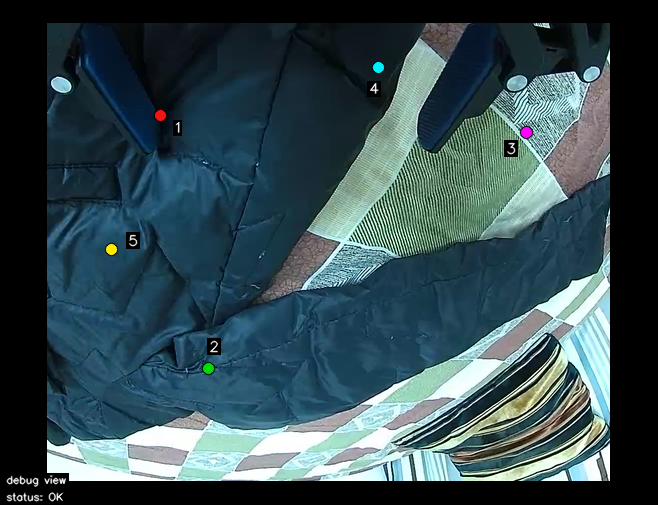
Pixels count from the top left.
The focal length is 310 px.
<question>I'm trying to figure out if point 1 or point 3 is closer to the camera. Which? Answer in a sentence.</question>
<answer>Of point 1 and point 3, nearest the camera position is point 1.</answer>
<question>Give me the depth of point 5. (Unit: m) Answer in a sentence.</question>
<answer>The distance between the lens and point 5 is 0.113 m.</answer>
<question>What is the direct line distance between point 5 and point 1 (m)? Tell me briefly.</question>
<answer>Straight-line distance, point 5 to point 1: 0.065 m.</answer>
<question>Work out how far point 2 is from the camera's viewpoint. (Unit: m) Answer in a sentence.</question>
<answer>The camera is separated from point 2 by 0.174 m.</answer>
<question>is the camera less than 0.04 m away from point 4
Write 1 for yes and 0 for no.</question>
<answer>0</answer>
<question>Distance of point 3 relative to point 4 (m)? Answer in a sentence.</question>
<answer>Point 4 and point 3 sit about 0.119 m from each other.</answer>
